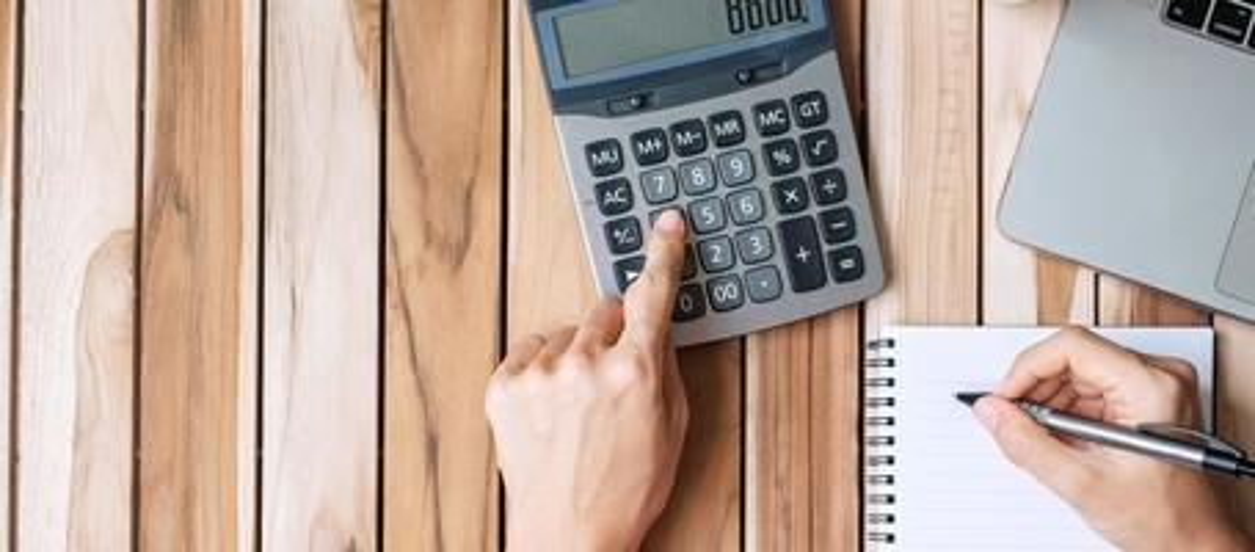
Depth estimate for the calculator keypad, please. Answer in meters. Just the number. 1.34
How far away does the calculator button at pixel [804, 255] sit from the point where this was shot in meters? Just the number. 1.34
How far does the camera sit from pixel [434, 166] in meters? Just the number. 1.36
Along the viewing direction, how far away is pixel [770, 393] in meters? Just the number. 1.35
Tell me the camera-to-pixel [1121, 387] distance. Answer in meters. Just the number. 1.29
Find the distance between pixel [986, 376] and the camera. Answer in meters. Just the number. 1.34
